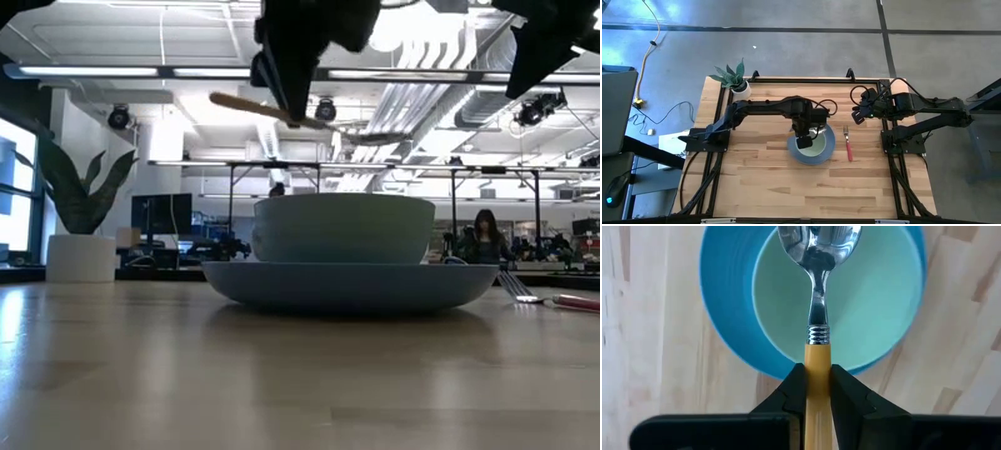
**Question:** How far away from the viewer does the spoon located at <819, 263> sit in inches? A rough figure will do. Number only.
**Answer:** 4

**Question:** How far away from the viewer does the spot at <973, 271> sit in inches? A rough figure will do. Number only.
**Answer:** 10

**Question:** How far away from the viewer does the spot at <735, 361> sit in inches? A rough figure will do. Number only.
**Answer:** 11

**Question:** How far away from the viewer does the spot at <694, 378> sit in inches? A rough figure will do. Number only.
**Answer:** 11

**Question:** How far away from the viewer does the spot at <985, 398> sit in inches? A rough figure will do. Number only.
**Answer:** 12

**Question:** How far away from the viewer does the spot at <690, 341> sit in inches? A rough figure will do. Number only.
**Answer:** 11

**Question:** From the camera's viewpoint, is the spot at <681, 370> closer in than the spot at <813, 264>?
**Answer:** Nope.

